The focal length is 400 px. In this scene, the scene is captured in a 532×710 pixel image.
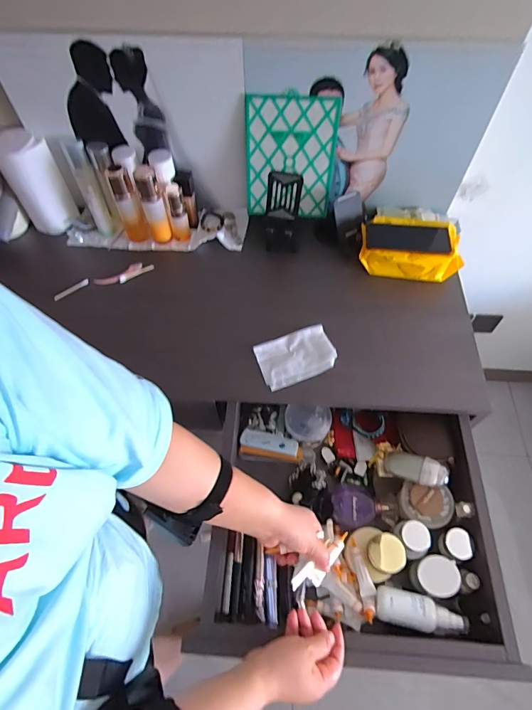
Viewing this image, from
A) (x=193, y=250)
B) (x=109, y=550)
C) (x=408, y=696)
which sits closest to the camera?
(x=109, y=550)

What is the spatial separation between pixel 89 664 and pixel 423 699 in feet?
3.890

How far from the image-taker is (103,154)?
794 millimetres

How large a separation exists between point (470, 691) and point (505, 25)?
159.9 cm

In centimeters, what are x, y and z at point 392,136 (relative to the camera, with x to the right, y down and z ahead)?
(23.5, -40.6, 73.9)

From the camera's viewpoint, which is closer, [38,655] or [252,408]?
[38,655]

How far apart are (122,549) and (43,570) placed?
17.3cm

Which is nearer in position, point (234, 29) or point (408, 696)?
point (234, 29)

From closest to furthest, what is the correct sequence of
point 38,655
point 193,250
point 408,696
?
1. point 38,655
2. point 193,250
3. point 408,696

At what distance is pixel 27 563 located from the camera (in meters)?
0.255

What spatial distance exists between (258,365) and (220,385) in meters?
0.075

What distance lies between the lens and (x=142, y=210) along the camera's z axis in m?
0.816

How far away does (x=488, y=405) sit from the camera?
2.149 feet

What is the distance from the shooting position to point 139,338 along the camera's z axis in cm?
73.4

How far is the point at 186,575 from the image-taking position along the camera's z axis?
3.911ft

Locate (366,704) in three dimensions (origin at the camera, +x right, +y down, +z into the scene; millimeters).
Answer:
(283, 982, 1115)

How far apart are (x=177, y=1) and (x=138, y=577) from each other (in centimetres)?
72.6

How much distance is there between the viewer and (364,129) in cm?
73.8

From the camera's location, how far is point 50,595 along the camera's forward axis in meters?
0.284

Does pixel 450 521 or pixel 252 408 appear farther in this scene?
pixel 252 408

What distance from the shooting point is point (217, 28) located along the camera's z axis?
608mm

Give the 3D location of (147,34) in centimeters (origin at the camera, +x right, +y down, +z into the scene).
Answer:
(-18.7, -50.7, 62.8)

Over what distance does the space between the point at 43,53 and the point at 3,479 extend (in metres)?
0.766
